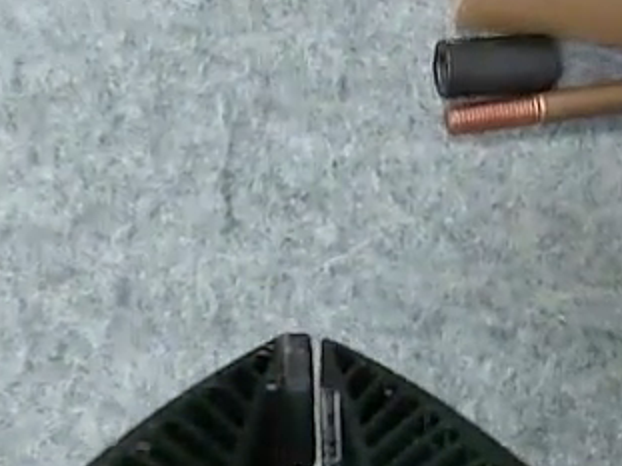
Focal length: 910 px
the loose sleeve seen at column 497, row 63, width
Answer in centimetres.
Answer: about 1.8 cm
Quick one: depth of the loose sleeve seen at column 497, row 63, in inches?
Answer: about 10.9 in
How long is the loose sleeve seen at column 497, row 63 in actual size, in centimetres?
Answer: about 4.0 cm
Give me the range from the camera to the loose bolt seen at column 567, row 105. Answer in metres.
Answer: about 0.278 m
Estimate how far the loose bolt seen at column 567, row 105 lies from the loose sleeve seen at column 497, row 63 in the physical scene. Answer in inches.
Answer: about 1.0 in
